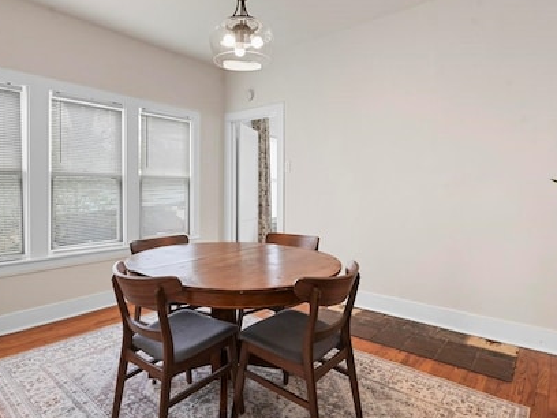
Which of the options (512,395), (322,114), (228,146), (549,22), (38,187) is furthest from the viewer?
(228,146)

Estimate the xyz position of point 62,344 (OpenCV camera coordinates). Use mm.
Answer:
(-1651, 1023, 2692)

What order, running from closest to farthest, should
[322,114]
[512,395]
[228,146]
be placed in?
[512,395] → [322,114] → [228,146]

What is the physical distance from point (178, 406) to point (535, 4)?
142 inches

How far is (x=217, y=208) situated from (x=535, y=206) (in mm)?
3417

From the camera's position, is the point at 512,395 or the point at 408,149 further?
the point at 408,149

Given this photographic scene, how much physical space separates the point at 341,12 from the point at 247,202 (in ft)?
9.04

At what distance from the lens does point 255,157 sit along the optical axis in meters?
5.32

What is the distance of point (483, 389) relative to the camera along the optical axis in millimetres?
2230

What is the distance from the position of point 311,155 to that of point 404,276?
1552 millimetres

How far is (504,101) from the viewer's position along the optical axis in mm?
2800

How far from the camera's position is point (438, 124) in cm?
311

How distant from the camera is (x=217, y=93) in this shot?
465 centimetres

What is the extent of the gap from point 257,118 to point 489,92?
2501 millimetres

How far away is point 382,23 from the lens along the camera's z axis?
3.34m

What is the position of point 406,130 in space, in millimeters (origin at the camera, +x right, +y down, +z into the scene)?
(1161, -732, 3285)

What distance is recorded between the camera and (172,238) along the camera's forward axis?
2.86 metres

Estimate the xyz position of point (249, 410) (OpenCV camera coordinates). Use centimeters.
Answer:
(-16, 107, 196)

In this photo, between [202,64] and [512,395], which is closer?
[512,395]

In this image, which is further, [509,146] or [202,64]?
[202,64]

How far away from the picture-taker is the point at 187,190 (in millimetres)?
4477

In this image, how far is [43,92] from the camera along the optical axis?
303 centimetres

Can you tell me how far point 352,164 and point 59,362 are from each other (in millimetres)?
2958
